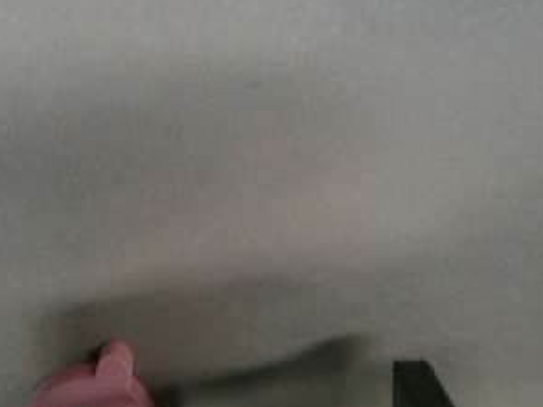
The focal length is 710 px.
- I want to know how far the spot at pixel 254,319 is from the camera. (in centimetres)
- Somewhere near 17.0 centimetres.
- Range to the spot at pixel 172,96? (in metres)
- Depth: 0.156 metres.
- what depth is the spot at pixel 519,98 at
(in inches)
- Roughly 6.3 inches from the viewpoint.
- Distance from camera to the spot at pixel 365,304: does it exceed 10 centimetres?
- Yes.
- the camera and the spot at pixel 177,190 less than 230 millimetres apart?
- Yes.
